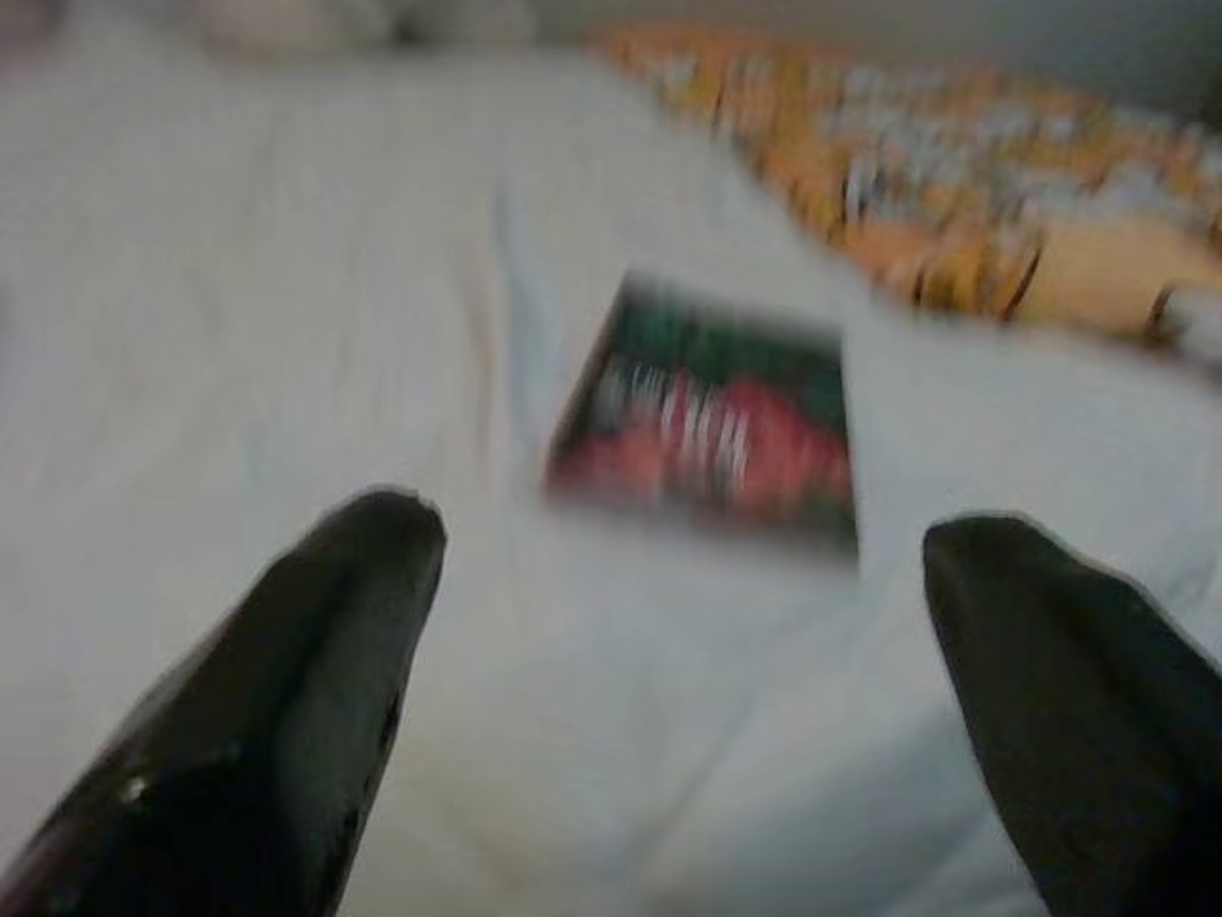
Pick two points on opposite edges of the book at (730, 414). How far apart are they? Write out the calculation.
Real span ≈ 13.9 cm
Edges: (578, 384), (849, 439)
Span in pixels = √((849 − 578)² + (439 − 384)²) = 277 px
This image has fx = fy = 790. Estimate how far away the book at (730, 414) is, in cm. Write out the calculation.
Depth = focal length × real span / span in pixels = 790 × 13.9 / 277 = 39.6 cm
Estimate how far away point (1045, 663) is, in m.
0.074
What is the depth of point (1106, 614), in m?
0.071
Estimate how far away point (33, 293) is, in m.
0.432
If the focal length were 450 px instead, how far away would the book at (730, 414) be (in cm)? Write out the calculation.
Depth = focal length × real span / span in pixels = 450 × 13.9 / 277 = 22.6 cm
